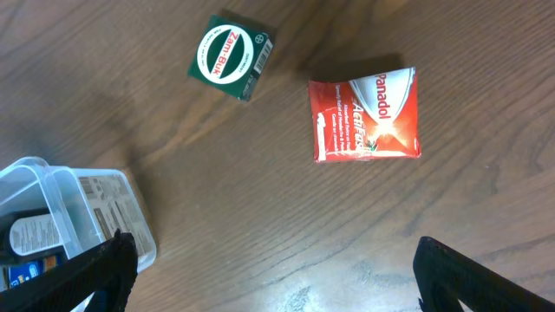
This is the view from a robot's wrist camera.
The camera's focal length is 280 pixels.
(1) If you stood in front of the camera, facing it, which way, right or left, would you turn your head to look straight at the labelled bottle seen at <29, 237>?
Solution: Right
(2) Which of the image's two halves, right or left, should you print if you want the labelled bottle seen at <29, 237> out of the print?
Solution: Right
